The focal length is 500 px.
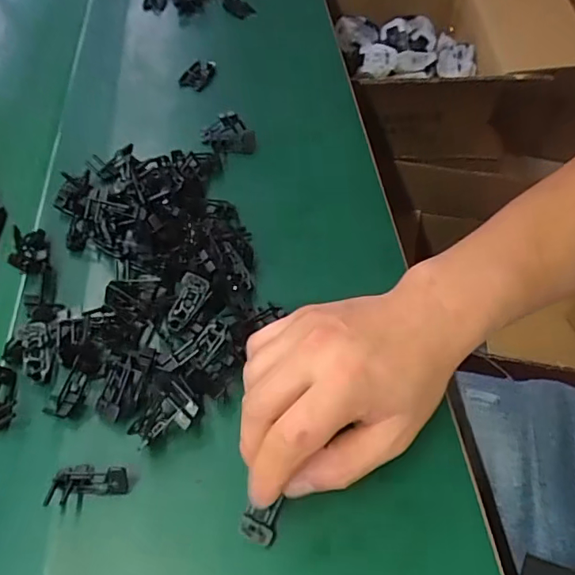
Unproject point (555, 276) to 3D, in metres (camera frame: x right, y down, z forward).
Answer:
(0.177, -0.008, 0.331)

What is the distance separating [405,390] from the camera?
27.1 centimetres

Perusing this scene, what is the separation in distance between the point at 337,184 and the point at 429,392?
231mm

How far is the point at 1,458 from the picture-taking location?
0.311 metres

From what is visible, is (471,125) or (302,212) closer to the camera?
(302,212)

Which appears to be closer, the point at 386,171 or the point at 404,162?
the point at 404,162

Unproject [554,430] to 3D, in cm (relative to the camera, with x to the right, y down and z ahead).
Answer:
(22.0, 11.8, 41.4)

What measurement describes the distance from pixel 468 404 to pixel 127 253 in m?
0.312

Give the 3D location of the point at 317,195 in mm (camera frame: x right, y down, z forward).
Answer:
(27, -83, 450)

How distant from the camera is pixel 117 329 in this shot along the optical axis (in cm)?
35.2

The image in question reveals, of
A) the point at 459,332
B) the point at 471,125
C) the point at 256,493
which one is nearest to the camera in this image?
the point at 256,493

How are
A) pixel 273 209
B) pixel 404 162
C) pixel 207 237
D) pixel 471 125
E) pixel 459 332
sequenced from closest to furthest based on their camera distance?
pixel 459 332
pixel 207 237
pixel 273 209
pixel 404 162
pixel 471 125

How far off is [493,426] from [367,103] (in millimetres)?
582

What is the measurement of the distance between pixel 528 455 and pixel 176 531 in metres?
0.283

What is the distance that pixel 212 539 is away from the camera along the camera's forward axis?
281 mm

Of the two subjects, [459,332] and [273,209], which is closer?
[459,332]

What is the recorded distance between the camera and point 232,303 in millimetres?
370

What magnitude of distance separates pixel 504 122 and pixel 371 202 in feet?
3.816

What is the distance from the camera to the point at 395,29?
0.984 meters

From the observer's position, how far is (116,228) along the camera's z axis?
0.406 metres

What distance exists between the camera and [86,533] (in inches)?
11.21

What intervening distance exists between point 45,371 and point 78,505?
8.9cm

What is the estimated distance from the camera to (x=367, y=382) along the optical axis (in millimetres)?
261
